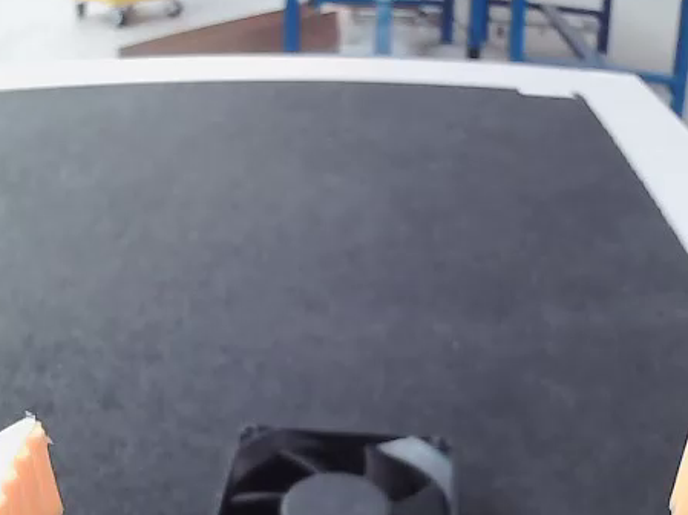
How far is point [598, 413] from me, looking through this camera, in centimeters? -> roughly 42.1 cm
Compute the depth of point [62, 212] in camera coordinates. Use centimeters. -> roughly 63.6 cm
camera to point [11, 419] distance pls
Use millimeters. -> roughly 406 mm
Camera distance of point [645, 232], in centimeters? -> roughly 61.8 cm
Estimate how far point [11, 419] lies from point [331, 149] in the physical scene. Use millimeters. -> roughly 424 mm
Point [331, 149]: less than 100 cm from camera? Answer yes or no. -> yes
